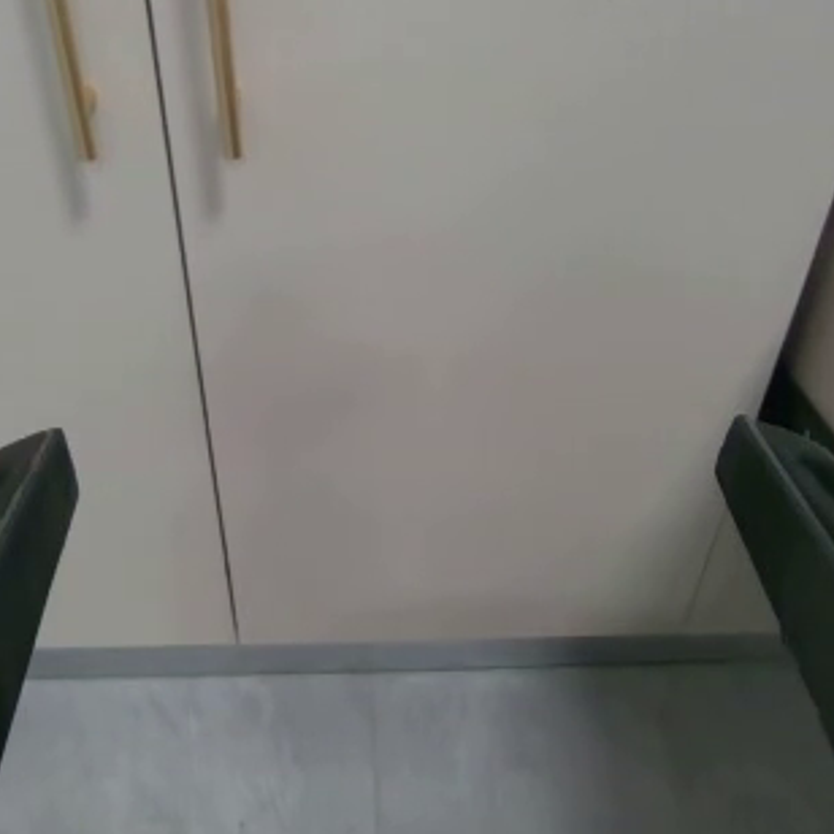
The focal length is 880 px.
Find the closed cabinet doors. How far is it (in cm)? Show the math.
Position in the image: (366, 320)
Edges: (196, 318), (786, 318)
Apparent size = 786 − 196 = 590 px
Real size ≈ 40.2 cm
Distance from the camera = focal length × real size / apparent size = 880 × 40.2 / 590 = 60.0 cm
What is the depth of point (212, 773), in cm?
82.4
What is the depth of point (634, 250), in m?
0.56
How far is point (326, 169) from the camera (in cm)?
51.7
